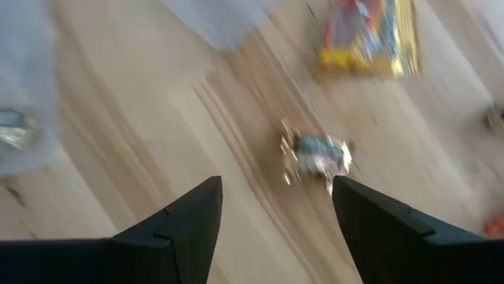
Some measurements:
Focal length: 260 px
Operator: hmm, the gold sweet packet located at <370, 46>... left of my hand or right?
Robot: right
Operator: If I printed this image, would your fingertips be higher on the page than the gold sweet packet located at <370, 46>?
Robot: no
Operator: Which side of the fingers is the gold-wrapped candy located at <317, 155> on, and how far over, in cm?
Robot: right by 3.0 centimetres
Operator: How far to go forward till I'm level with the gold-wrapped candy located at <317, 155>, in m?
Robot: about 0.059 metres
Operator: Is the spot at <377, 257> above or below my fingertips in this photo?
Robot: below
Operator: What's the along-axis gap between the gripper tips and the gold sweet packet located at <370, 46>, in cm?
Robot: about 8.2 centimetres
